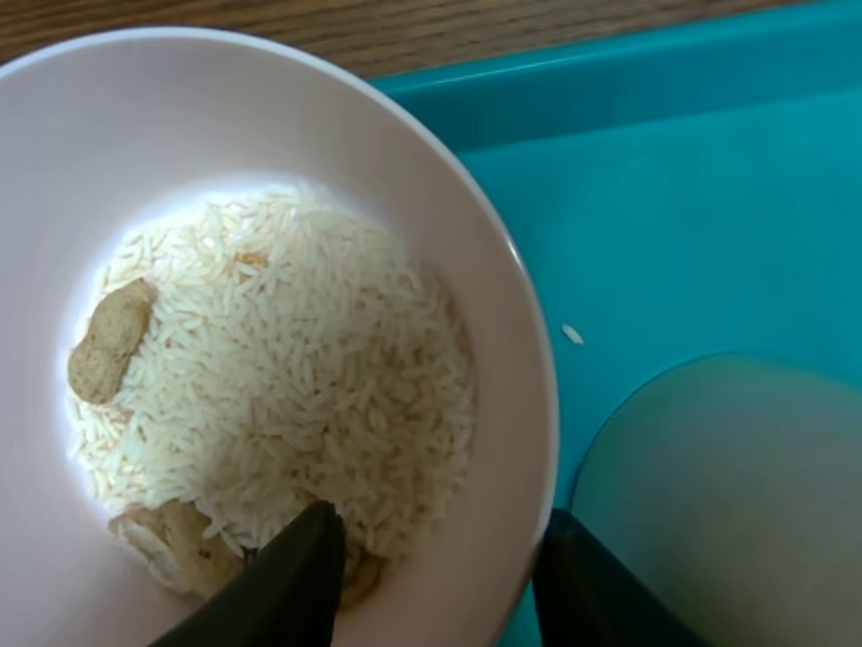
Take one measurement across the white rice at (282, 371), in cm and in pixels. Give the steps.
True size ≈ 7.2 cm
Opposite edges: (238, 543), (326, 202)
Size in pixels = √((326 − 238)² + (543 − 202)²) = 352 px
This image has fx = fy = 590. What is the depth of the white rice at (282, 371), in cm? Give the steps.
Distance from the camera = focal length × true size ÷ size in pixels = 590 × 7.2 ÷ 352 = 12.1 cm
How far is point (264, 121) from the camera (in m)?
0.102
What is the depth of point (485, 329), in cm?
10.7
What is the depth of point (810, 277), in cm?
12.9
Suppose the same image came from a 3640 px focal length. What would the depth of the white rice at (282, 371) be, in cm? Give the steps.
Distance from the camera = focal length × true size ÷ size in pixels = 3640 × 7.2 ÷ 352 = 74.5 cm
